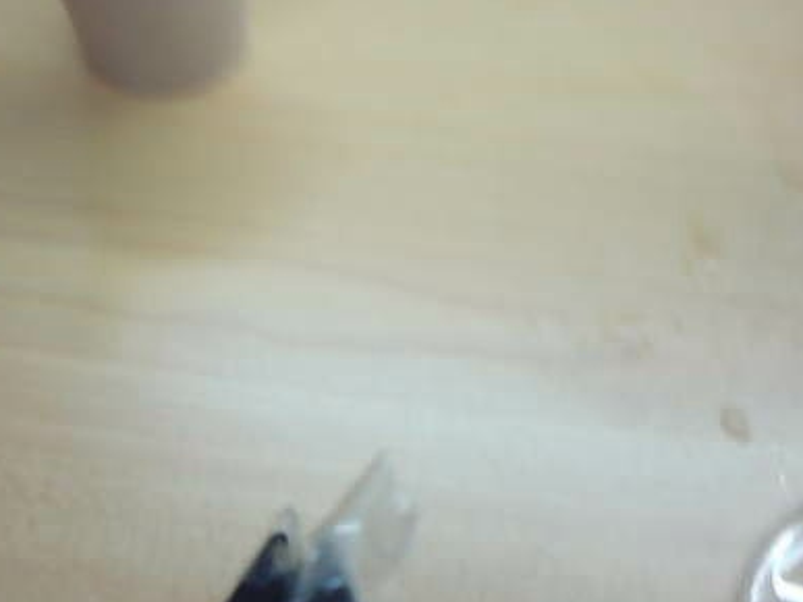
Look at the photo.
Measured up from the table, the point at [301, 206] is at 0.0 cm.
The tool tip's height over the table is 9.9 cm.
